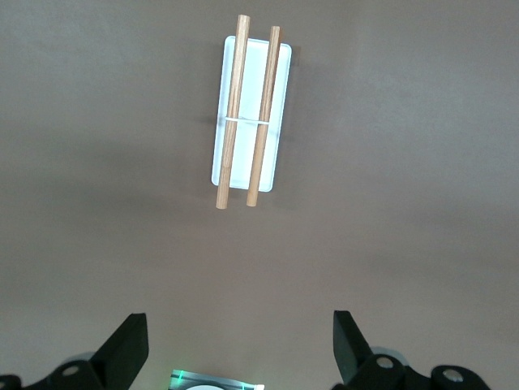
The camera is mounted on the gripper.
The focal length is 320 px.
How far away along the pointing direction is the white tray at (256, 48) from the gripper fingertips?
Still 35.3cm.
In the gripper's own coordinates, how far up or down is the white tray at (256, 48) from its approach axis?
You'd move 26.8cm up.
